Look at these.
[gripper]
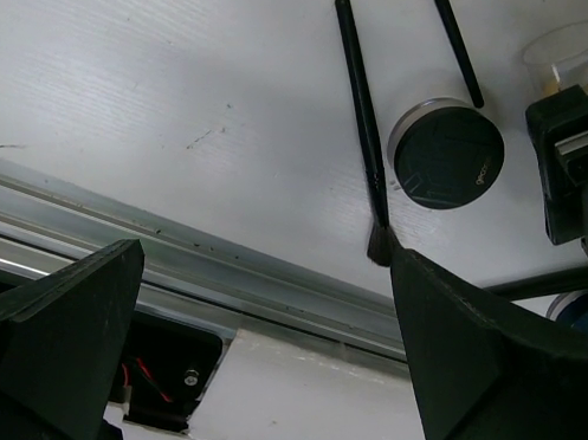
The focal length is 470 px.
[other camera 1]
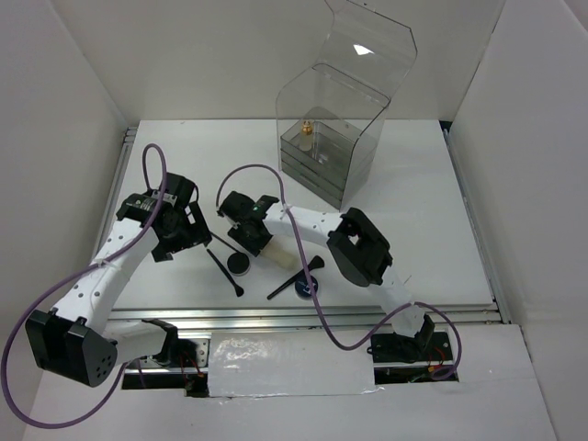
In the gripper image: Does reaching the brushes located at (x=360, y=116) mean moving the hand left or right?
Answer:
right
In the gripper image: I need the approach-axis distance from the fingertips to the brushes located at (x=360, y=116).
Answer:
0.132 meters
